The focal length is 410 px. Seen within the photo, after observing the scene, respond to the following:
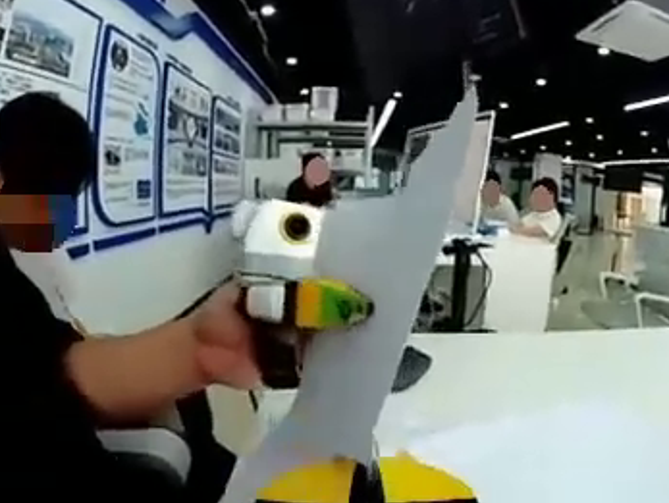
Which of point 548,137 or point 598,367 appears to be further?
point 548,137

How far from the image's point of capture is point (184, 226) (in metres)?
2.972

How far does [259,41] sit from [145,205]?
2918 mm

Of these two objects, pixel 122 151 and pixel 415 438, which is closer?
pixel 415 438

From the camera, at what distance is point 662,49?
2.280 meters

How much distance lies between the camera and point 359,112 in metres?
5.320

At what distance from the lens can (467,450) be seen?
12.40 inches

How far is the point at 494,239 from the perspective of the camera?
82.95 inches

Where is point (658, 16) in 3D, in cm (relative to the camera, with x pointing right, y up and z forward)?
(227.5, 178.3, 185.6)

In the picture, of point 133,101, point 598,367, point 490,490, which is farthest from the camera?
point 133,101

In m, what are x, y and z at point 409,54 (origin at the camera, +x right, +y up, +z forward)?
(0.165, 0.456, 0.847)

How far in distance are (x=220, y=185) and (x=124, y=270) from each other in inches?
73.89

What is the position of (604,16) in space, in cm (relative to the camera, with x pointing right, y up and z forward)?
(199.9, 186.1, 221.0)

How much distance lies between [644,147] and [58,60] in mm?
6502

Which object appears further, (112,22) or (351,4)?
(112,22)

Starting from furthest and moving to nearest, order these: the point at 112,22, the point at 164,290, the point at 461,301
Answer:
1. the point at 164,290
2. the point at 112,22
3. the point at 461,301

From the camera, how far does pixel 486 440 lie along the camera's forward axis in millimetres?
327

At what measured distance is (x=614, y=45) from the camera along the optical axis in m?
2.578

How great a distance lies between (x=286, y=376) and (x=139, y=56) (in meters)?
2.404

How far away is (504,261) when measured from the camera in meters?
1.976

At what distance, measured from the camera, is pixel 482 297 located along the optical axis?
1947 mm

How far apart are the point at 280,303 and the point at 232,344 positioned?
0.312ft

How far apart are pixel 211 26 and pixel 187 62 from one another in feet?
1.988
